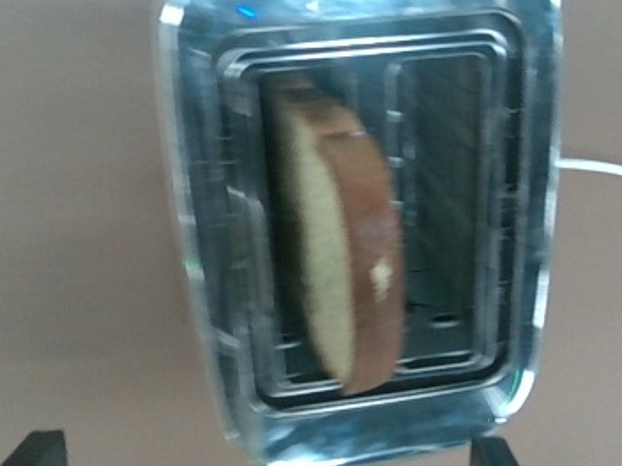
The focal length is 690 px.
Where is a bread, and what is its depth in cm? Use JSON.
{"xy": [334, 177], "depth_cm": 22.8}
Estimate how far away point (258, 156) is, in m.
0.266
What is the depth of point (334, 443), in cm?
31.6
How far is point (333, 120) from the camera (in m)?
0.248
